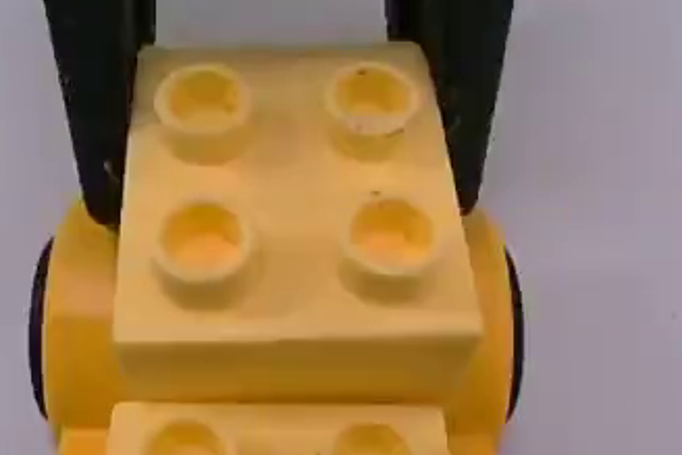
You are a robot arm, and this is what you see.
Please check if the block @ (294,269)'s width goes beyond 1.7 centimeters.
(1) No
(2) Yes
(2) Yes

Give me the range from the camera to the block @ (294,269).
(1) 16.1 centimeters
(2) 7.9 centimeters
(2) 7.9 centimeters

